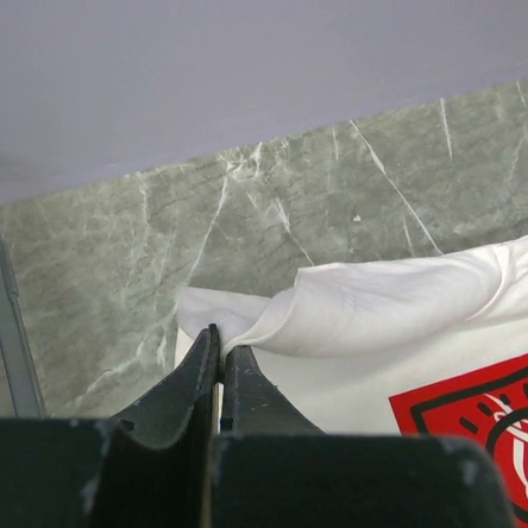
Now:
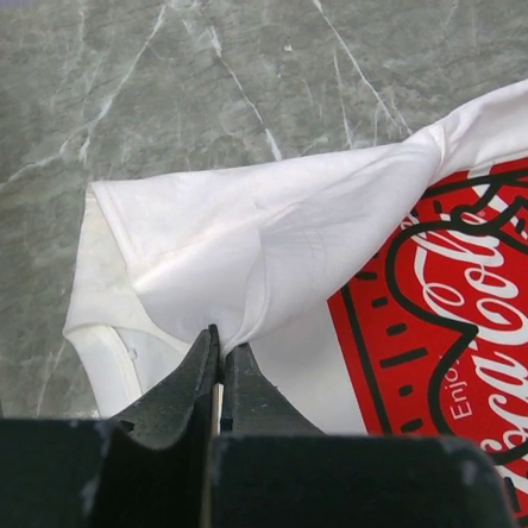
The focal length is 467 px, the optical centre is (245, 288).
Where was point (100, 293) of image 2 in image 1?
hidden
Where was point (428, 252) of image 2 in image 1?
[525, 444]
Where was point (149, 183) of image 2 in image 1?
hidden
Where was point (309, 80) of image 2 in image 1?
[382, 253]
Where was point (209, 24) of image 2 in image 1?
[274, 196]
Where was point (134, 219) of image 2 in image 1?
hidden
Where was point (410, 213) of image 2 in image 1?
[502, 401]
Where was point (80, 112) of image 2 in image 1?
[152, 307]
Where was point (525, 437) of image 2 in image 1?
out of view
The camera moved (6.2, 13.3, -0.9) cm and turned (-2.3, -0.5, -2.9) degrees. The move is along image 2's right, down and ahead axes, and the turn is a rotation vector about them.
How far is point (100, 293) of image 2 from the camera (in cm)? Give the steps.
In image 1: hidden, so can't triangulate
Depth by eye: about 31.3 cm
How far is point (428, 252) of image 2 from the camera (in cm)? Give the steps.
In image 1: (525, 444)
Lens distortion: small
Without the rotation = (525, 444) rotated by (2.3, 0.5, 2.9) degrees = (519, 438)
Parallax in y = 438 - 252 = 186 px
Pixels from centre = 438 - 288 = 150 px
Depth = (focal length * move down - pixels from centre * move ahead) / parallax = (467 * 13.3 - 150 * (-0.9)) / 186 = (6211.1 - (-135)) / 186 = 6346.1 / 186 = 34.1 cm
